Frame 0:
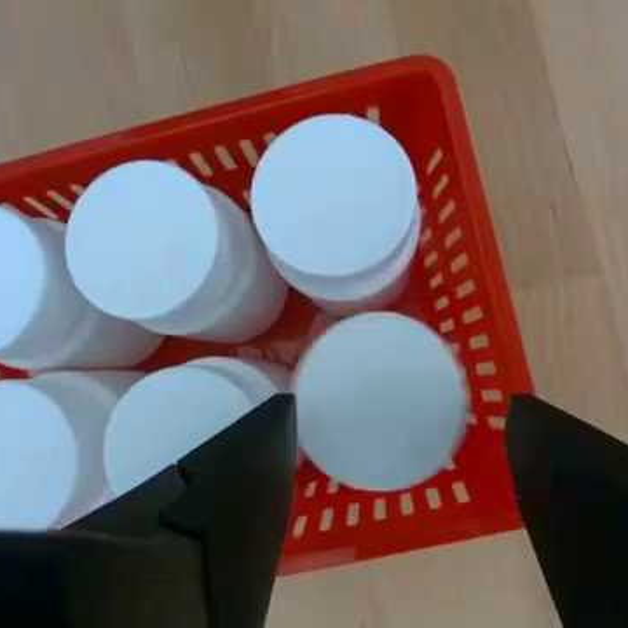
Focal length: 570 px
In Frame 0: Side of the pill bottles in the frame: left.
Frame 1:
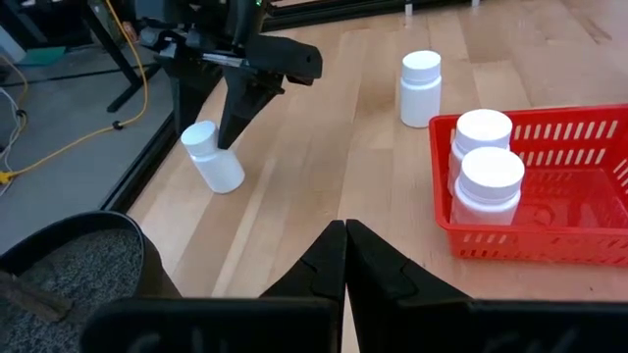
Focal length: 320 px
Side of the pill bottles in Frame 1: right.
